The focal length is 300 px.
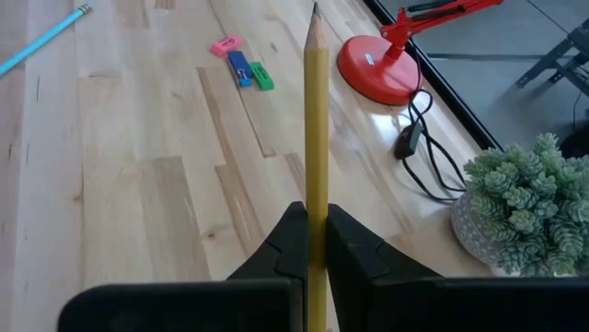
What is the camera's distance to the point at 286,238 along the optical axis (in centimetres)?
7.7

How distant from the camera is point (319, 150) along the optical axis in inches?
3.61

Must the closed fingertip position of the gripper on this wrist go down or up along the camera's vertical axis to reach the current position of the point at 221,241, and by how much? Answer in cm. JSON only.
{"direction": "down", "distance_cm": 5.3}

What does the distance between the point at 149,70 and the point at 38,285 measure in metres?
0.25

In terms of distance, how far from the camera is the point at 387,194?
36.7 cm

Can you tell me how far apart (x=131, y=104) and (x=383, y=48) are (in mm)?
399

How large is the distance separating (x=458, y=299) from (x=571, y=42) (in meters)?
3.45

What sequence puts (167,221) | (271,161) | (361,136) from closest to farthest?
(167,221) < (271,161) < (361,136)

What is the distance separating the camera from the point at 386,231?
0.33 metres

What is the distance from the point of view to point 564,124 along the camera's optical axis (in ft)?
8.41

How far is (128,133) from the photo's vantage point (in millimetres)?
310

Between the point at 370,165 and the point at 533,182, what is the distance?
0.17 metres

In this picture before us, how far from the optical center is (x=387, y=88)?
45.0 centimetres

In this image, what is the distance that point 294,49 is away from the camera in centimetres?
48.0

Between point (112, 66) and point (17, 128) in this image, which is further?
point (112, 66)

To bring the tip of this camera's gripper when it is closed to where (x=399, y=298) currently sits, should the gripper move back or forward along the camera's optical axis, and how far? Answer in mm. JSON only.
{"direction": "back", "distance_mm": 63}

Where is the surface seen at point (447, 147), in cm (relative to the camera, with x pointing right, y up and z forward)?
(23.4, 2.5, 45.0)

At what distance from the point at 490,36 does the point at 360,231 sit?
12.857ft

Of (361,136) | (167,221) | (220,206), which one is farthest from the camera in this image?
(361,136)

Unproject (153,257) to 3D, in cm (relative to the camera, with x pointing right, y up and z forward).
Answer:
(-11.7, -7.9, 25.1)

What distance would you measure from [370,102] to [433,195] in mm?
166

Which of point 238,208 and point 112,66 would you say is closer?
point 238,208

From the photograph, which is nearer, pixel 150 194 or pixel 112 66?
pixel 150 194

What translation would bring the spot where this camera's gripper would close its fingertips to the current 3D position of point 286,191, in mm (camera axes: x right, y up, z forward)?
(-17, -12, 217)

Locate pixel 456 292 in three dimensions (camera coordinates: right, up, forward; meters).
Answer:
(0.020, -0.015, 0.036)

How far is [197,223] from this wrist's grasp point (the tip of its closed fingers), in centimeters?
19.9

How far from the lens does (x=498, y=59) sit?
2.93 m
